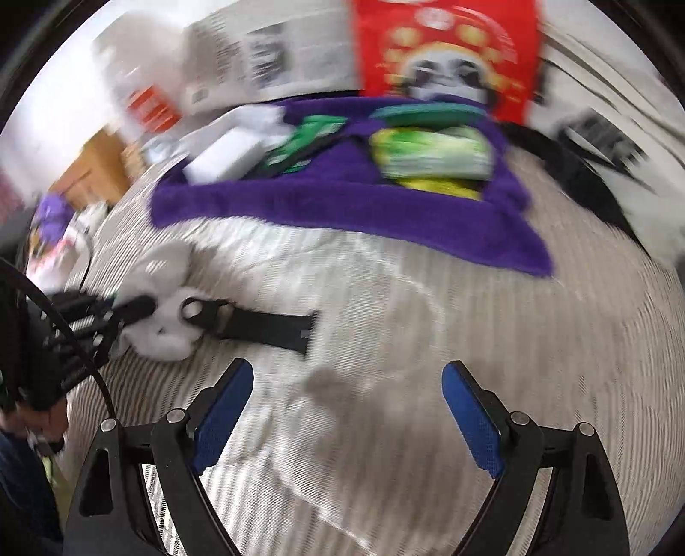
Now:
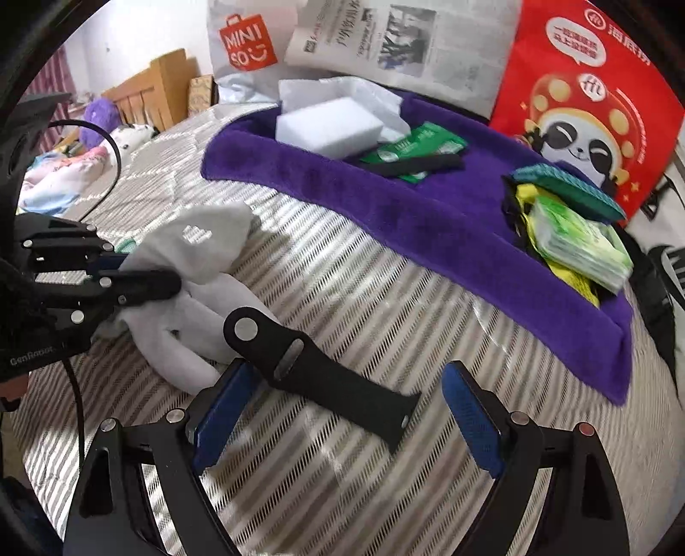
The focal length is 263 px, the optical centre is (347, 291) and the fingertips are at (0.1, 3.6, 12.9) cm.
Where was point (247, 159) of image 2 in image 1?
[177, 205]
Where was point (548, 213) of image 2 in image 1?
[386, 144]
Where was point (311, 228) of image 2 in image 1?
[231, 234]
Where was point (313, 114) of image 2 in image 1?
[209, 153]
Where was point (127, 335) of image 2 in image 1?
[130, 349]
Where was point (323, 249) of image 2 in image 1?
[241, 245]
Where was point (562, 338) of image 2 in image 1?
[438, 235]
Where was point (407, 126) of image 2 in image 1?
[291, 127]
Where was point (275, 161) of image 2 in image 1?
[193, 200]
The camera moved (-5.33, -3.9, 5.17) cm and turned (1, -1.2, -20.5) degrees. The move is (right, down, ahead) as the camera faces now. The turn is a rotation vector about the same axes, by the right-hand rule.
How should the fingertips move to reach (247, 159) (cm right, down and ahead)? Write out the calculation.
Same point in image 1: (177, 205)
Lens distortion: too large to triangulate
Depth ≈ 17.9 cm
Right of the camera ≈ -7.9 cm
Down from the camera ≈ -10.4 cm
From the fingertips = (right, down, depth) - fingertips = (-7.9, -10.4, 17.9) - (0.1, 3.6, 12.9) = (-8.0, -14.0, 5.0) cm
Is that point where the fingertips would close? no
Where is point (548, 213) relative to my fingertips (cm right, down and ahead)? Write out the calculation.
Same point in image 1: (386, 144)
Lens distortion: too large to triangulate
Depth ≈ 12.5 cm
Right of the camera ≈ 12.7 cm
Down from the camera ≈ -4.9 cm
From the fingertips = (right, down, depth) - fingertips = (12.7, -4.9, 12.5) - (0.1, 3.6, 12.9) = (12.6, -8.5, -0.4) cm
Is that point where the fingertips would close? no
